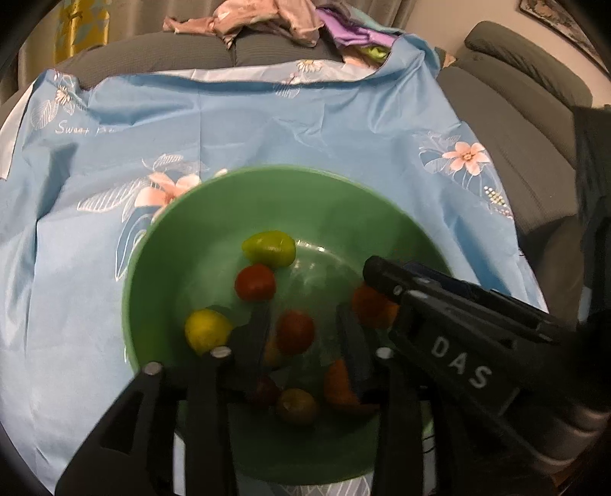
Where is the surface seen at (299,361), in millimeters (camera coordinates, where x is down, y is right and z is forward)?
(84, -5, 162)

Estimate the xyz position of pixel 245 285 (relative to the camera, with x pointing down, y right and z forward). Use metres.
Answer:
(0.027, -0.045, 0.167)

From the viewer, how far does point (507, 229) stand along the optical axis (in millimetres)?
294

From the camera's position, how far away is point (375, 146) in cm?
43.2

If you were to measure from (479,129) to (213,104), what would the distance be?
0.64 m

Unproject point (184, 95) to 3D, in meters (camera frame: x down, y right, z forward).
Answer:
(-0.320, -0.253, 0.360)

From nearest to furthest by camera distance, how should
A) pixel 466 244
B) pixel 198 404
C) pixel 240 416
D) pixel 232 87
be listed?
pixel 198 404 < pixel 240 416 < pixel 466 244 < pixel 232 87

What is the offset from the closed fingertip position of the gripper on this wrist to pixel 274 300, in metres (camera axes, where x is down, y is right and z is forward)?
(0.007, -0.026, 0.060)

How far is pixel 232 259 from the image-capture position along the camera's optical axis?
0.636 feet

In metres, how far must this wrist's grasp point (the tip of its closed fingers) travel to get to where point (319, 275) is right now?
0.08

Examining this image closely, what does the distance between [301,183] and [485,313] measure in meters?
0.16

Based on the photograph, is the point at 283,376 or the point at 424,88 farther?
the point at 424,88

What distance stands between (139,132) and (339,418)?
0.50 metres

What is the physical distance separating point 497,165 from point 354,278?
1.650ft

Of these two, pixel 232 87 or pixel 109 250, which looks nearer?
pixel 109 250

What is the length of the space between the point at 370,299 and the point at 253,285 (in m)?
0.09

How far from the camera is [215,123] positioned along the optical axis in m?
0.35

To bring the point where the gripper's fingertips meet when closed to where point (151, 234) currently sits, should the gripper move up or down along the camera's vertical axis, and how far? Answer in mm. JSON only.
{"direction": "up", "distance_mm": 44}

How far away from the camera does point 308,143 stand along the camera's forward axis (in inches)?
14.21

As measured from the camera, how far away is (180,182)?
23.2 centimetres

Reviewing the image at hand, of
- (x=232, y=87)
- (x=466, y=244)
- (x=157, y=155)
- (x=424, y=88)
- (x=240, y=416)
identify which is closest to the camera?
(x=240, y=416)

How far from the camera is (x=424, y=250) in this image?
166mm

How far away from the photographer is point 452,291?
0.12 metres

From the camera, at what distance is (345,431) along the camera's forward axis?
0.12 m

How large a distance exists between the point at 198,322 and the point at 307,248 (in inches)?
4.79

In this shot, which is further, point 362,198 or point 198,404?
point 362,198

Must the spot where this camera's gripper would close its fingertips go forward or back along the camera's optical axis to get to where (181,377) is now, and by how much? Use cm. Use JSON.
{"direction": "back", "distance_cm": 6.6}
